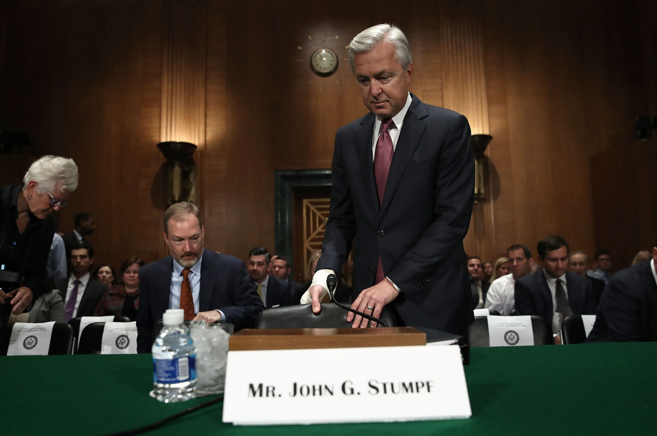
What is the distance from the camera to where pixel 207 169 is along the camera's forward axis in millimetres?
7082

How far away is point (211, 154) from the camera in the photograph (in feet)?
23.3

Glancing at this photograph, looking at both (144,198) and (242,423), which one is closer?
(242,423)

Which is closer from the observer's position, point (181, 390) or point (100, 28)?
point (181, 390)

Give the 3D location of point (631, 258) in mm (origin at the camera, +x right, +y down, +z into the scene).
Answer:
(3540, 478, 6438)

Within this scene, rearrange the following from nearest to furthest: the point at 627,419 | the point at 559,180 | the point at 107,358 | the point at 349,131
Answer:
the point at 627,419, the point at 107,358, the point at 349,131, the point at 559,180

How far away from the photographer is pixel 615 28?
7.18 meters

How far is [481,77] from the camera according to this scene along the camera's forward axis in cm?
703

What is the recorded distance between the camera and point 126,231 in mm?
7043

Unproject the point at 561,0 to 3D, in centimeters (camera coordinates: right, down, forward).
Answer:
(306, -287, 724)

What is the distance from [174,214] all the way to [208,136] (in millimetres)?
4668

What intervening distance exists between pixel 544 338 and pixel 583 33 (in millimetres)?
5719

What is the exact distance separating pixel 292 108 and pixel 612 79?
13.7ft

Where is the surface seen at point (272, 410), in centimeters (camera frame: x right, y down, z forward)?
(-8, 27, 78)

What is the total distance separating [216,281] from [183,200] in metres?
4.54

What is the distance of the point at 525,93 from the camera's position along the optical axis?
23.3 feet

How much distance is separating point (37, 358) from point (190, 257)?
125 centimetres

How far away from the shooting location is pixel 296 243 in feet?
23.8

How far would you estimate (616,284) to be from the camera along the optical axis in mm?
2738

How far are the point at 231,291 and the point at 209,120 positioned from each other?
492 centimetres

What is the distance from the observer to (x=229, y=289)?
264 cm

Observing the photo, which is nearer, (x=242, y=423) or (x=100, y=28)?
(x=242, y=423)

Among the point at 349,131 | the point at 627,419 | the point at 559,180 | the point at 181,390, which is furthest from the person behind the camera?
the point at 559,180
